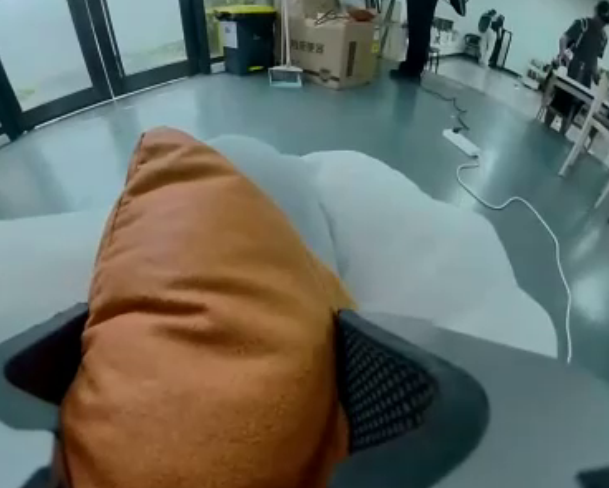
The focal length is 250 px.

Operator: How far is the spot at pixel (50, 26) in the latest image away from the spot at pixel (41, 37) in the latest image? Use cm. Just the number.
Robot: 9.6
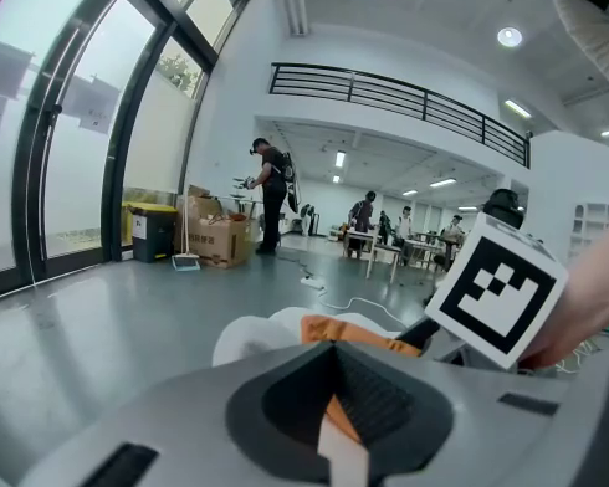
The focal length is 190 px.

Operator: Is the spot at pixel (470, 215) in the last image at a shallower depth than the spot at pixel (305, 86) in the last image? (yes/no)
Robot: No.
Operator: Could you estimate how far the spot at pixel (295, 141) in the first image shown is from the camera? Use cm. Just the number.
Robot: 113.2
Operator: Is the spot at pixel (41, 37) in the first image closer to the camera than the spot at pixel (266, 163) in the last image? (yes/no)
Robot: Yes.
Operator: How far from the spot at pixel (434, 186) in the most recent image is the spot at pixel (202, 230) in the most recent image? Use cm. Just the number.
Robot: 585.2
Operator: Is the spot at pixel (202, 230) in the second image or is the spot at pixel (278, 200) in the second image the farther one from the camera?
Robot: spot at pixel (278, 200) in the second image
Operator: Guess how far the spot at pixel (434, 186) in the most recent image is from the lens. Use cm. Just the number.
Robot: 467.0
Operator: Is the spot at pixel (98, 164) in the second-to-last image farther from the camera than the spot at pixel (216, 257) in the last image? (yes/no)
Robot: No.
